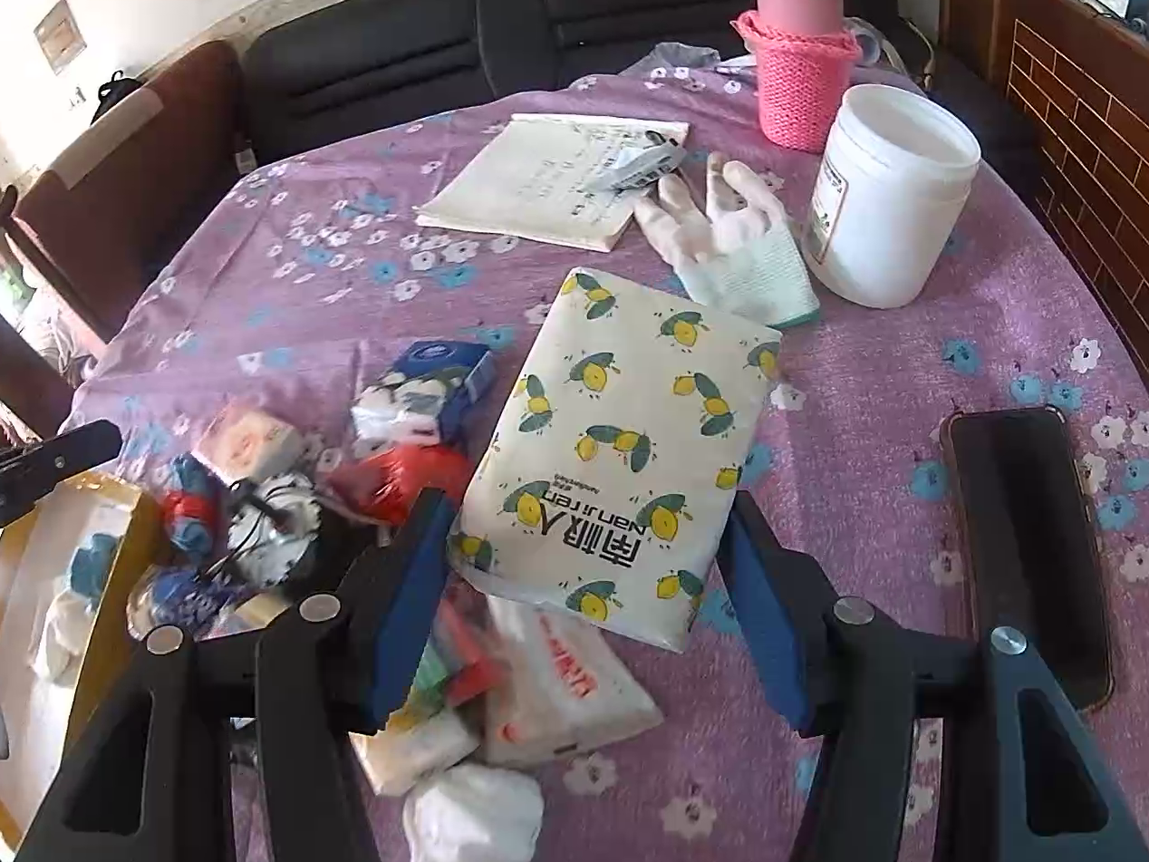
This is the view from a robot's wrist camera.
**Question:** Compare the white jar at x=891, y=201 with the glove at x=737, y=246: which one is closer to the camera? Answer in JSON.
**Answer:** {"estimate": "white jar"}

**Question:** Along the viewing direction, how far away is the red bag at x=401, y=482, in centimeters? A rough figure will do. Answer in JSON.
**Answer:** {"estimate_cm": 24}

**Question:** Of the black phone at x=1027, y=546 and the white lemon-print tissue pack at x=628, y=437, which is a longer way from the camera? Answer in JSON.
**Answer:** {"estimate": "black phone"}

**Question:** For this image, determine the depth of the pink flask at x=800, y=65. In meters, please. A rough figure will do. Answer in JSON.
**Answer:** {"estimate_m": 0.36}

